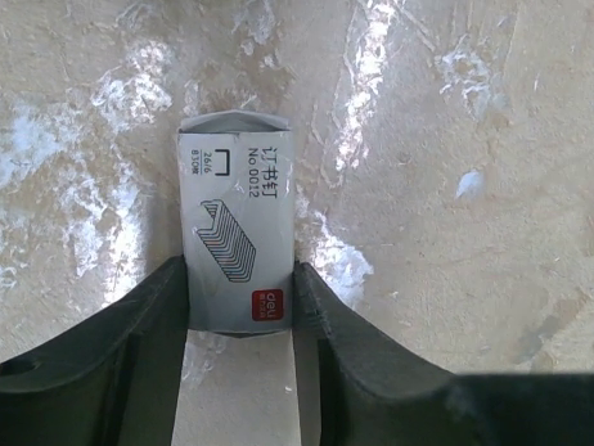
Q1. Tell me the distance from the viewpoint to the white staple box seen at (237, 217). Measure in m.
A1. 0.131m

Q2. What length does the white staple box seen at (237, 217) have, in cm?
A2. 6.0cm

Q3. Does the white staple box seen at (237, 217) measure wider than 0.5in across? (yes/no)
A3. Yes

